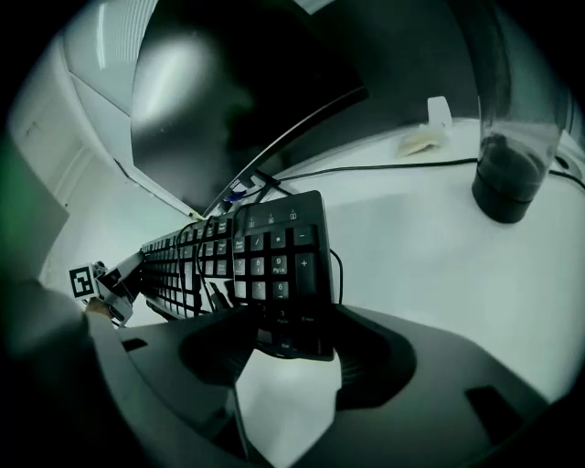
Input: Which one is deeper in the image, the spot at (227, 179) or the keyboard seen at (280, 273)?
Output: spot at (227, 179)
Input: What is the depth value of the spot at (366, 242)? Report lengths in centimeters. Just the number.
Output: 15.4
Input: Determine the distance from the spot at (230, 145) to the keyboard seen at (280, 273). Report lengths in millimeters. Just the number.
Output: 250
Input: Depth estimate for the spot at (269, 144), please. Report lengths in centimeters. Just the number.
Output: 20.0
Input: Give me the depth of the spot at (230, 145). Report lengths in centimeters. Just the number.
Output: 21.4
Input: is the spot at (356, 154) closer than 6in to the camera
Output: nope
